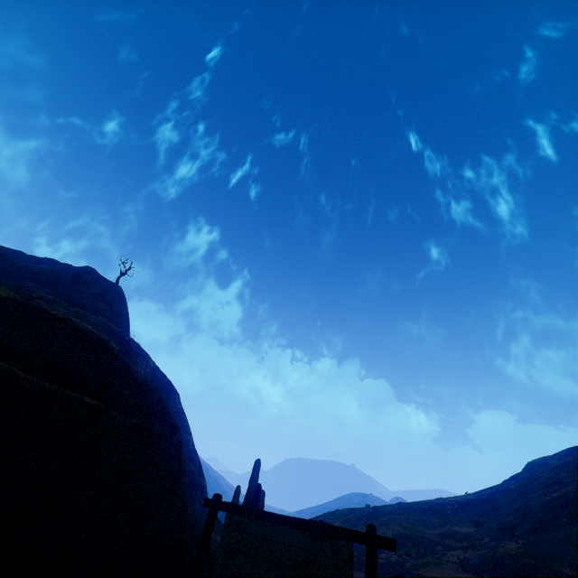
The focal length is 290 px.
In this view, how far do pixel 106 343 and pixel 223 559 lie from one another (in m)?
10.7

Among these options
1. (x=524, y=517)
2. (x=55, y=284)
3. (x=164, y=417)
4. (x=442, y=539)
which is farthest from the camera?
(x=55, y=284)

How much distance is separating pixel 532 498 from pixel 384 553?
13868 millimetres

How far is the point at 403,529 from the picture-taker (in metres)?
27.6

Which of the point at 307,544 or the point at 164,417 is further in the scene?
the point at 164,417

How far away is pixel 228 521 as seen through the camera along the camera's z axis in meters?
5.22

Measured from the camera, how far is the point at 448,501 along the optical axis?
1400 inches

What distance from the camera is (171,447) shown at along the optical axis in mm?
10680

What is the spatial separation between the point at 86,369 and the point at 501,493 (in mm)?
42034

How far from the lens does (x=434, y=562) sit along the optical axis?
754 inches

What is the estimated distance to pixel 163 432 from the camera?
10773mm

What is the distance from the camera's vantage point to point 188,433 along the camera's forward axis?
29734 mm

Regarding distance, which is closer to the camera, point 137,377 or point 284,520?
point 284,520

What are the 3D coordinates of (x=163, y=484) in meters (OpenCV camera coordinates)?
(-4.16, 6.50, 9.60)

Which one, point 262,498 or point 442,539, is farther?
point 442,539

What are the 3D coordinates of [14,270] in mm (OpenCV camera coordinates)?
(-24422, -1650, 25750)

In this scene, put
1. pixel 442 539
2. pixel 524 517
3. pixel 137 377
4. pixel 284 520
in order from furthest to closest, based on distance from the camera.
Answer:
pixel 442 539, pixel 524 517, pixel 137 377, pixel 284 520

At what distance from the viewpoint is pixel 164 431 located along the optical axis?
35.6ft

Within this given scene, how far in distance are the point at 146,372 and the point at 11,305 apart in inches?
664

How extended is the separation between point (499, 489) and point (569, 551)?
68.0 ft

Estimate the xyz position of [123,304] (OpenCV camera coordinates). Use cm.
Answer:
(-1935, 185, 3375)

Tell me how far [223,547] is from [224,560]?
17cm

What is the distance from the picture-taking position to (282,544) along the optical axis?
469 cm
